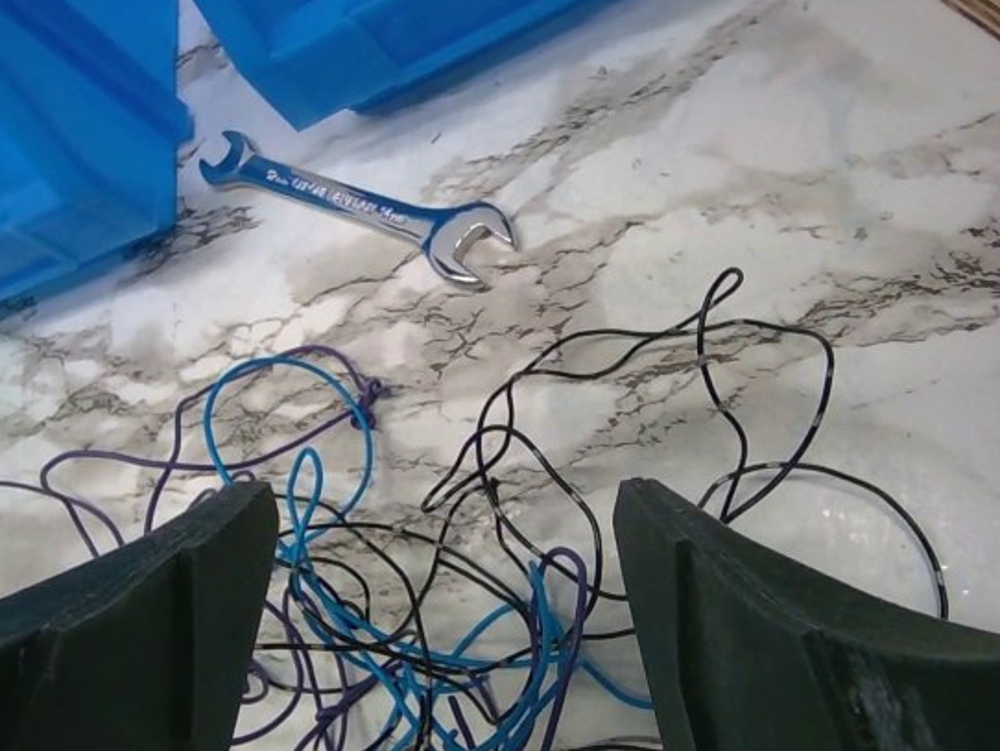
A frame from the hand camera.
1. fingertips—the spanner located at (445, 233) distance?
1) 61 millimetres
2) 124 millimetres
2) 124 millimetres
